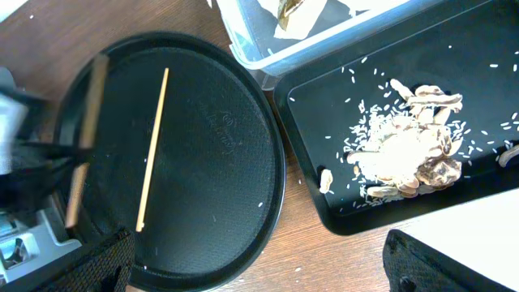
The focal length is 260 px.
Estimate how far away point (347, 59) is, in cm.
30.6
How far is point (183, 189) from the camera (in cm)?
37.0
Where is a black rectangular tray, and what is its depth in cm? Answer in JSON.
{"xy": [439, 49], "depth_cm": 28.4}
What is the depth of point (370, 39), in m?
0.292
